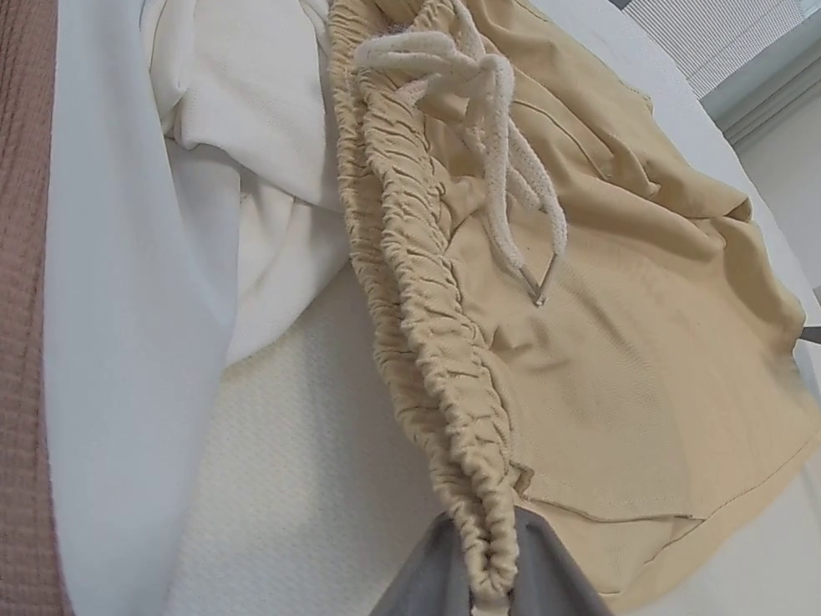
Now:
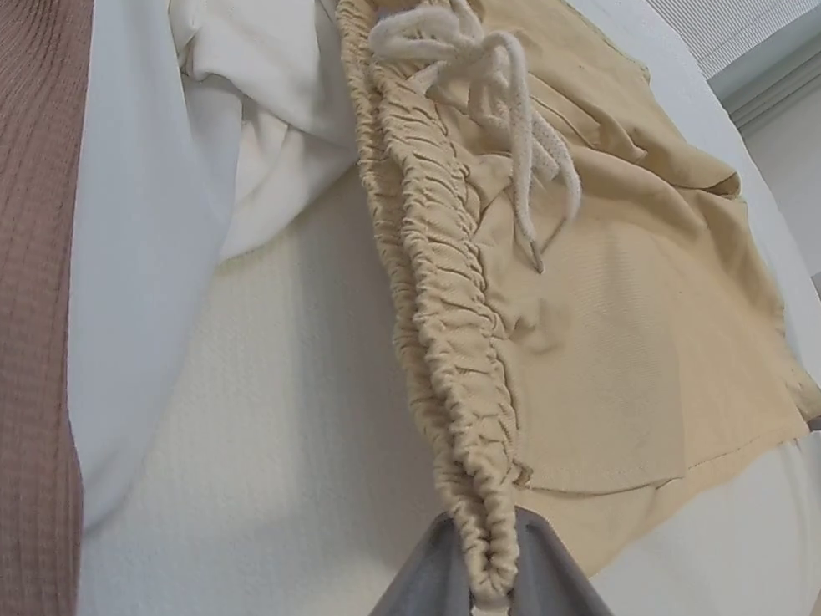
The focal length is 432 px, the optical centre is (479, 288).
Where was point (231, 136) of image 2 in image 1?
[230, 217]
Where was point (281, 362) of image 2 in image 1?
[303, 479]
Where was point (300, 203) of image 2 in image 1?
[311, 290]
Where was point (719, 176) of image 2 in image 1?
[732, 204]
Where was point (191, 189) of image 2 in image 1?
[187, 288]
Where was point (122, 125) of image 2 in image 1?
[98, 219]
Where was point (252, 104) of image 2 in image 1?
[252, 176]
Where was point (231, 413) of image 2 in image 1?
[253, 545]
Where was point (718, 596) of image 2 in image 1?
out of view
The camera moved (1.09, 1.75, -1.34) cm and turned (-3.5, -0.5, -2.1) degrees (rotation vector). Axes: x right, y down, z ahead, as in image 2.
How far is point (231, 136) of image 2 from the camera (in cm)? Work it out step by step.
In image 1: (230, 217)
Lens distortion: too large to triangulate
Estimated depth ≈ 10.8 cm
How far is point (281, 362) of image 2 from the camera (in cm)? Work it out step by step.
In image 1: (303, 479)
Lens distortion: too large to triangulate
Estimated depth ≈ 10.7 cm
